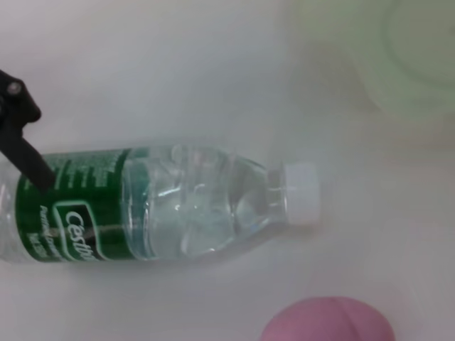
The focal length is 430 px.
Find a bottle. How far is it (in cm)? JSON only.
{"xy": [168, 202], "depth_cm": 21.3}
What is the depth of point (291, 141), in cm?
27.0
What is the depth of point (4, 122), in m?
0.162
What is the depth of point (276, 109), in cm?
28.3
